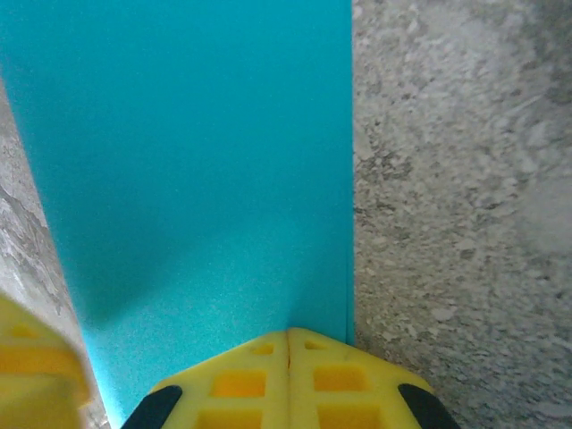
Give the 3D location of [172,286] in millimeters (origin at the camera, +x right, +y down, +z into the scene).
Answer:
(-35, 22, 108)

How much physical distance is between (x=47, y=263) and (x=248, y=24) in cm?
19.8

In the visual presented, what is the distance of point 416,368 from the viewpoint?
0.073 metres

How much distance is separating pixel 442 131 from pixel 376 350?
49 millimetres

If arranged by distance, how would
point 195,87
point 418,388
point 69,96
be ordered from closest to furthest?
1. point 418,388
2. point 195,87
3. point 69,96

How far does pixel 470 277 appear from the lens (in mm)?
61

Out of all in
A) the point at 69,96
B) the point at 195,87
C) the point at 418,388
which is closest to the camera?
the point at 418,388

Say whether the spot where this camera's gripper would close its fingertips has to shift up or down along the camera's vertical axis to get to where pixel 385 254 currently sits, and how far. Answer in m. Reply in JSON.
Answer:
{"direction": "up", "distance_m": 0.028}

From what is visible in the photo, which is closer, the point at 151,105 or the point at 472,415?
the point at 472,415

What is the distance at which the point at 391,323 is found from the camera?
2.91 inches

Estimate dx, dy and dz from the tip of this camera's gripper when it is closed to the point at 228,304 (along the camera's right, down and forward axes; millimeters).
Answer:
(-17, -11, 4)

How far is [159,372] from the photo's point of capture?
12.2cm

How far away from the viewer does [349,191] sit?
0.233 ft

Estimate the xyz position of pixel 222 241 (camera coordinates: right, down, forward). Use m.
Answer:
(-0.017, 0.007, 0.092)

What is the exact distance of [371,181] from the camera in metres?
0.067

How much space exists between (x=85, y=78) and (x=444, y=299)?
112 millimetres

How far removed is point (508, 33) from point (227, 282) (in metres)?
0.080

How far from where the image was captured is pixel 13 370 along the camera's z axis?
6.8 centimetres

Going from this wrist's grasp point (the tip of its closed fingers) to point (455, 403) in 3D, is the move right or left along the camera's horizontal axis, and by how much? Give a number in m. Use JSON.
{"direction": "right", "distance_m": 0.033}

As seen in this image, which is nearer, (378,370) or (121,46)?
(378,370)

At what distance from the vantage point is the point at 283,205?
8.0 cm

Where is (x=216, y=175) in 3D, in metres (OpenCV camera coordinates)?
(-0.017, -0.010, 0.087)

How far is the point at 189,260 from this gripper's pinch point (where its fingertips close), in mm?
37

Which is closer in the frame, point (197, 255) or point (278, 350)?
point (278, 350)

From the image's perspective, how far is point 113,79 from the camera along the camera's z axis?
97mm
